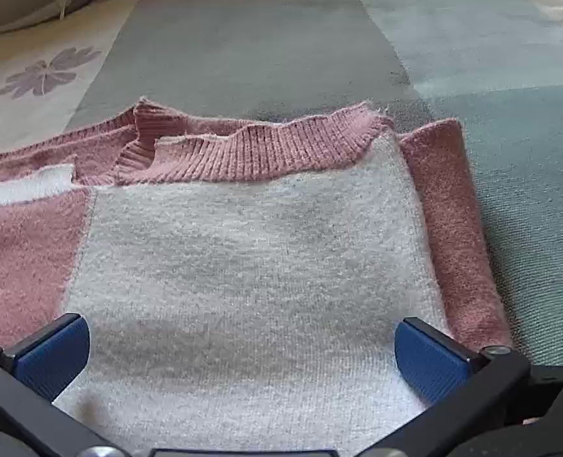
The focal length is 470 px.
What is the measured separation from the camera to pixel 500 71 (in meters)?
0.289

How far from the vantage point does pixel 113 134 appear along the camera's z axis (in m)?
0.276

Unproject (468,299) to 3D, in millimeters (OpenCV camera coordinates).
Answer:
(65, 25, 156)

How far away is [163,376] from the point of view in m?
0.145

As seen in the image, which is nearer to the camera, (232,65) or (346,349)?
(346,349)

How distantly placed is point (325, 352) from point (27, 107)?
0.341m

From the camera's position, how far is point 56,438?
0.195 ft

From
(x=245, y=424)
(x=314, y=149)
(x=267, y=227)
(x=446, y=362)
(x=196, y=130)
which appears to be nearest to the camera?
(x=446, y=362)

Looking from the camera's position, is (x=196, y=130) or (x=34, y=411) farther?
(x=196, y=130)

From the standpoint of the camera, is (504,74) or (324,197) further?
(504,74)

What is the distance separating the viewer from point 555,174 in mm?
211

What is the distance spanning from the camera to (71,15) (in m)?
0.530

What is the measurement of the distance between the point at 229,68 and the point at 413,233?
222mm

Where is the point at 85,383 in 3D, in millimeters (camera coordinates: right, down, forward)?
(-64, 53, 145)

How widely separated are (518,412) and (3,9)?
70.1 centimetres

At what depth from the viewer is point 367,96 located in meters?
0.284

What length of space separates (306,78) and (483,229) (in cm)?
16.6

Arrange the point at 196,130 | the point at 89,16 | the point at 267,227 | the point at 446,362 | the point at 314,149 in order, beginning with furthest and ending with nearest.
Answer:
1. the point at 89,16
2. the point at 196,130
3. the point at 314,149
4. the point at 267,227
5. the point at 446,362

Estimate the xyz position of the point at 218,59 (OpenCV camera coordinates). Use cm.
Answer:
(-4.8, -13.0, 35.2)

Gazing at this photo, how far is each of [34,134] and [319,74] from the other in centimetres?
21.2

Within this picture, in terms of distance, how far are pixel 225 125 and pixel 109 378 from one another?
156 millimetres

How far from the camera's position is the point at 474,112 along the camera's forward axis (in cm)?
25.8

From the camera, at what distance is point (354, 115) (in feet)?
0.758
